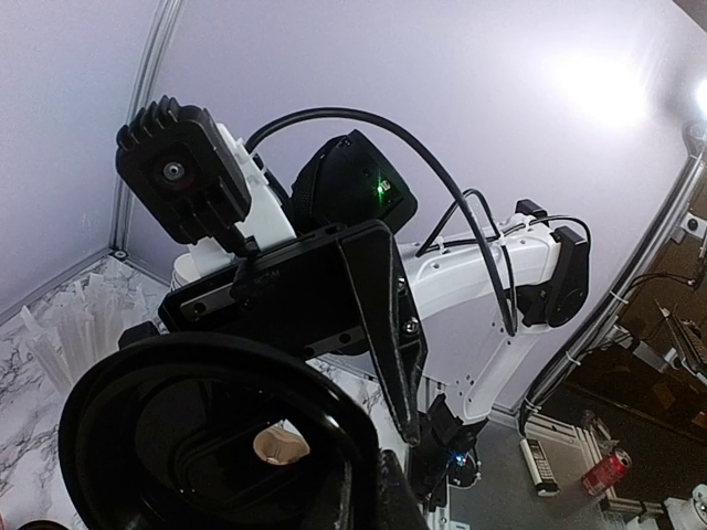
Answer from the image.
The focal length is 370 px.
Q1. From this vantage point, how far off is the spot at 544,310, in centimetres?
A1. Its depth is about 37.2 centimetres.

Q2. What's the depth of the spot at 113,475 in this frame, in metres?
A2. 0.080 metres from the camera.

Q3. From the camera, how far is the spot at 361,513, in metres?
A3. 0.078 metres from the camera.

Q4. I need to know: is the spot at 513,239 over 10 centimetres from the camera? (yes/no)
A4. yes

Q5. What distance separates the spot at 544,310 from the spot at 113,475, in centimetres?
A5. About 39.9 centimetres.

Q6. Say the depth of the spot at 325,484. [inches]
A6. Around 2.9 inches.

